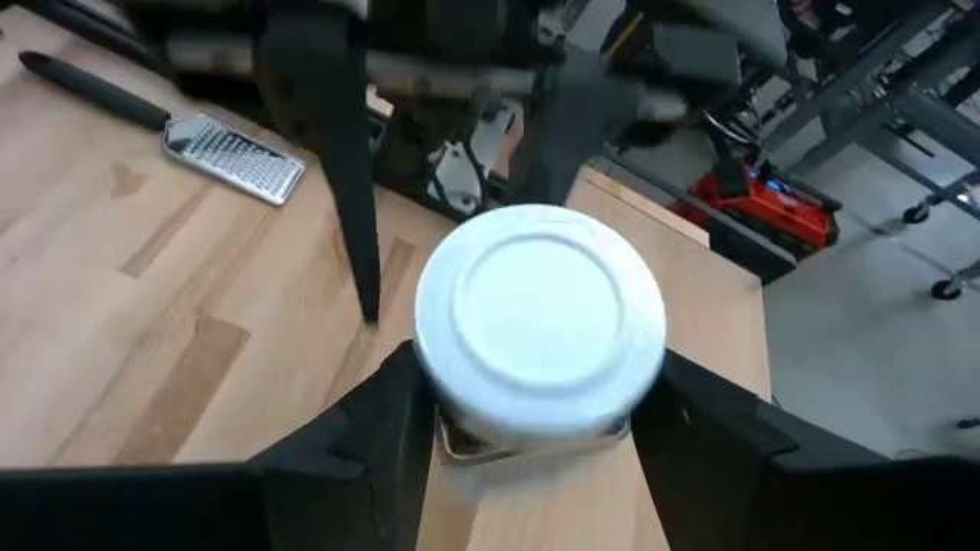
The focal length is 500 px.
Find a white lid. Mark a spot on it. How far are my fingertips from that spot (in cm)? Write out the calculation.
Where the fingertips would meet: at (535, 361), depth ≈ 10.9 cm
White lid: at (542, 323), depth ≈ 8.2 cm
Ahead = object depth - fingertip depth = 8.2 - 10.9 = -2.7 cm
Right of the fingertips ≈ -0.1 cm
Down from the fingertips ≈ -1.1 cm
Total distance = √(ahead² + right² + down²) = √((-2.7)² + (-0.1)² + (-1.1)²) = 2.9 cm
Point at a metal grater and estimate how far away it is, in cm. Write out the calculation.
Position in the image: (205, 144)
Opposite edges: (167, 126), (295, 186)
Span in the image = √((295 - 167)² + (186 - 126)²) = 141 px
Physical span ≈ 12.0 cm
Distance from the camera = focal length × physical span / span in the image = 500 × 12.0 / 141 = 42.6 cm
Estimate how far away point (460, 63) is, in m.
0.160
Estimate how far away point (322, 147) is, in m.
0.144
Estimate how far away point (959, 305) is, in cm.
284.6
